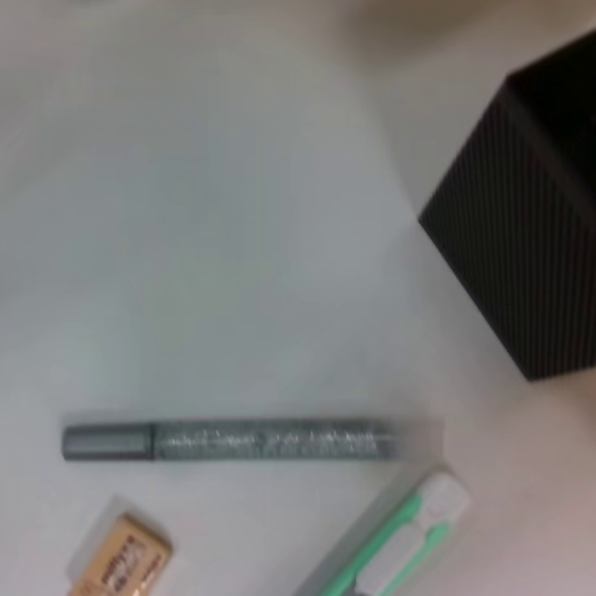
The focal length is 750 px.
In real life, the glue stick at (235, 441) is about 0.12 meters long.
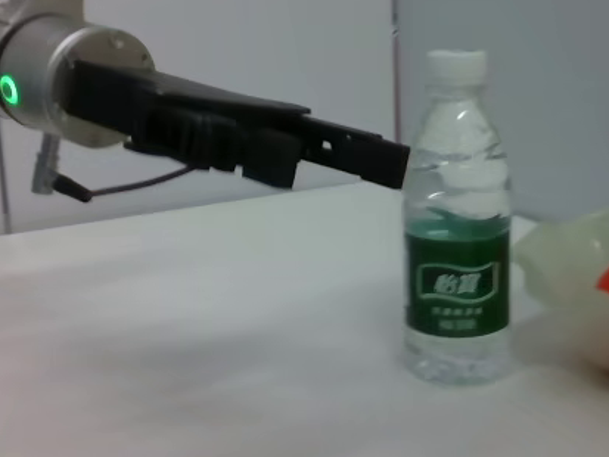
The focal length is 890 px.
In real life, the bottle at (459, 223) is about 0.18 meters long.
